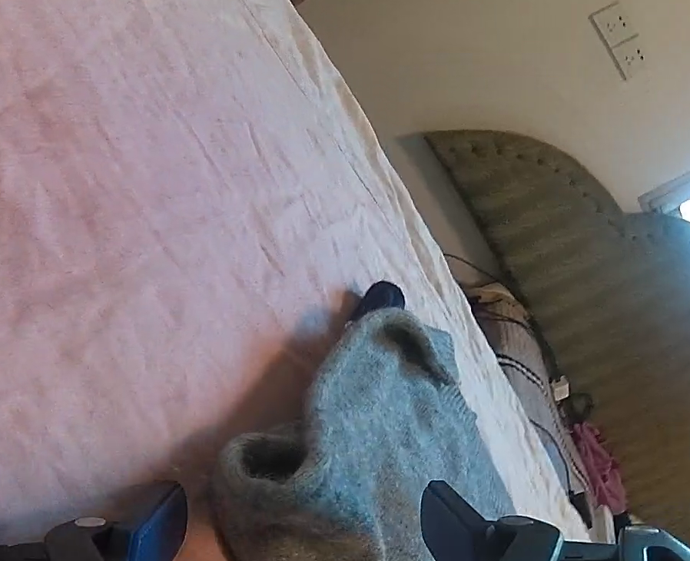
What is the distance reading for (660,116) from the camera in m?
1.181

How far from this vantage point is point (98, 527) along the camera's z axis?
9.0 centimetres

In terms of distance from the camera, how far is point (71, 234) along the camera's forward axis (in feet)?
0.504

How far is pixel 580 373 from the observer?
1.411 m

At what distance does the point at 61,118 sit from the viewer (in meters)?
0.170

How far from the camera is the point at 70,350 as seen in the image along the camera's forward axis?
0.135 metres

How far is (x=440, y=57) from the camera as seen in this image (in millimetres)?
1189

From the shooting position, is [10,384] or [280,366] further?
[280,366]

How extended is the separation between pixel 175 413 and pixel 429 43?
1187mm

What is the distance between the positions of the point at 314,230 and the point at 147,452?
7.83 inches

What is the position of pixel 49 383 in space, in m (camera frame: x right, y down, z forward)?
(-0.071, 0.024, 0.124)

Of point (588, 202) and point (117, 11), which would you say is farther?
point (588, 202)

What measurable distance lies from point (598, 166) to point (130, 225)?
4.215 ft

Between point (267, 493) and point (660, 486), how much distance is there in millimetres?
1791

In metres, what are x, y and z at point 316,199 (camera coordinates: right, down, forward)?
(-0.017, -0.050, 0.350)

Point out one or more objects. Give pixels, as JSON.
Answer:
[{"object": "grey knit garment", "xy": [375, 459]}]

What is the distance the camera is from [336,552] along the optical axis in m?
0.152

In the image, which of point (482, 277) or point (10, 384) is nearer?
point (10, 384)
